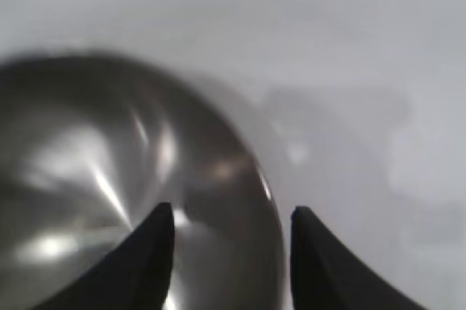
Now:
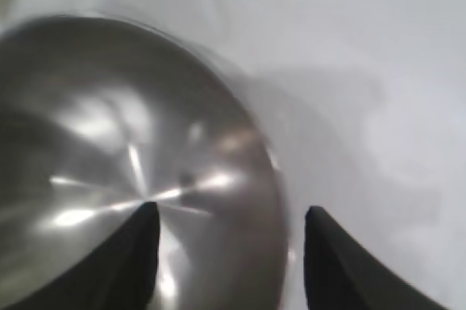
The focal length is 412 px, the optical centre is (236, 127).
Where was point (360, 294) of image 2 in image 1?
on the gripper
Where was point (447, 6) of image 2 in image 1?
[177, 37]
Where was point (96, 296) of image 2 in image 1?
on the gripper
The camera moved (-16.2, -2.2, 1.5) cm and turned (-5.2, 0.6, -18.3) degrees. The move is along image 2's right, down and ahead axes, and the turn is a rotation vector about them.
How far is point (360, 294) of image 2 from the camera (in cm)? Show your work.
Match in image 1: it moves with the camera, so can't triangulate
Depth by eye ≈ 7.8 cm
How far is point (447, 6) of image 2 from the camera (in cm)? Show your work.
Match in image 1: (177, 37)
Lens distortion: small
Corrected for the turn = (177, 37) rotated by (5.2, -0.6, 18.3) degrees = (209, -18)
Disparity in x = 209 - 447 = -238 px
Pixels from centre = 209 - 236 = -27 px
Depth = (focal length · move right - pixels from centre · move ahead) / disparity = (412 · (-16.2) - (-27) · 1.5) / (-238) = (-6674.4 - (-40.5)) / (-238) = -6633.9 / (-238) = 27.9 cm
